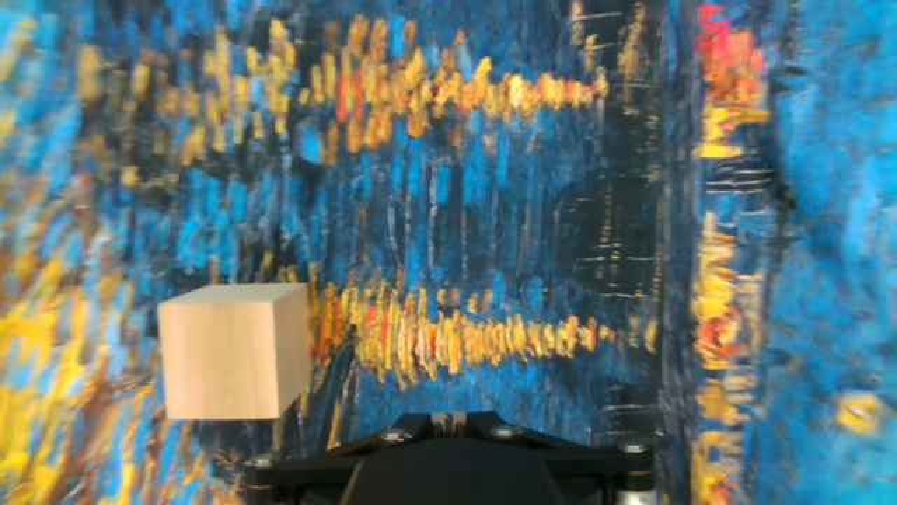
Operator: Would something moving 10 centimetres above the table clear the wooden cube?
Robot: Yep.
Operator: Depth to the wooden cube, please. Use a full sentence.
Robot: The wooden cube is at a depth of 32.1 centimetres.
